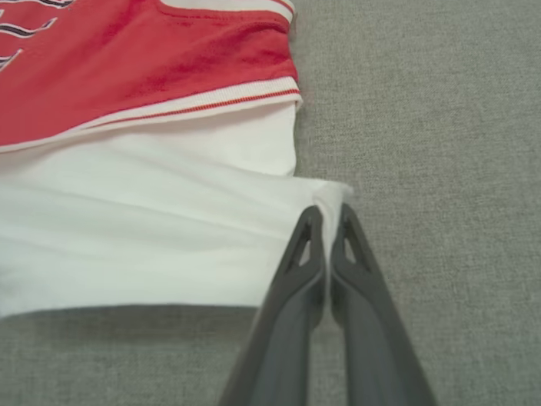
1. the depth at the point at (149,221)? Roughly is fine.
15 cm
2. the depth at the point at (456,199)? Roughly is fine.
14 cm
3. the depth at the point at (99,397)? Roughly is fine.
13 cm
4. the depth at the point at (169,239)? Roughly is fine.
14 cm
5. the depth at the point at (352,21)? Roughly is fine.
20 cm
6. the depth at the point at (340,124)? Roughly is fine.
17 cm
